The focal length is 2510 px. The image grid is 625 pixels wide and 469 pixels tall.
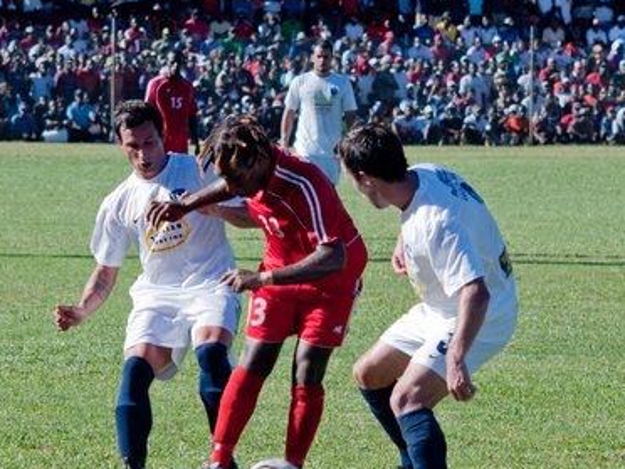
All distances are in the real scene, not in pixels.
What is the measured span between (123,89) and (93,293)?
42.9 m

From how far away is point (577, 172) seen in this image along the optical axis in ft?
150

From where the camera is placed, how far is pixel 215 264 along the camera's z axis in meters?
11.3

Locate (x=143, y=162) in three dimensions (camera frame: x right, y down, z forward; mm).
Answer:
(-746, -319, 11089)

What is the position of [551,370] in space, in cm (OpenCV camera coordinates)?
(148, 84, 1554)

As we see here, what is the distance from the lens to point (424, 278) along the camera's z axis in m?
9.37

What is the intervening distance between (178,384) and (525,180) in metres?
28.3

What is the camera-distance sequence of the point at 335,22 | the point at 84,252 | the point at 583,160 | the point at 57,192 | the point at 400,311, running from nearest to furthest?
the point at 400,311, the point at 84,252, the point at 57,192, the point at 583,160, the point at 335,22

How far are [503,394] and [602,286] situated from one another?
27.5 feet

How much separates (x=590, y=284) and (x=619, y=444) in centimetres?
1061

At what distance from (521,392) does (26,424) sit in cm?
314

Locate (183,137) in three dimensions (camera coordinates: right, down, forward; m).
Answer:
(-1.58, -1.20, 30.89)

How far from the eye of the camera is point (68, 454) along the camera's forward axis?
457 inches

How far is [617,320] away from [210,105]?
3624cm

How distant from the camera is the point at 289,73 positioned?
56.0 metres

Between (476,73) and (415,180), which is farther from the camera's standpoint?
(476,73)

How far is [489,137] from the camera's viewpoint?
58.0m

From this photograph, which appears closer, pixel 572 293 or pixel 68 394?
pixel 68 394

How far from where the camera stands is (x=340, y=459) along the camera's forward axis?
38.1 feet

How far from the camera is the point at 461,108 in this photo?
57870mm

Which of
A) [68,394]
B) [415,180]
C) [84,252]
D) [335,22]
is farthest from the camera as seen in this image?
[335,22]

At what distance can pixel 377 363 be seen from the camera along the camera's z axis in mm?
10128

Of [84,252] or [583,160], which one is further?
[583,160]
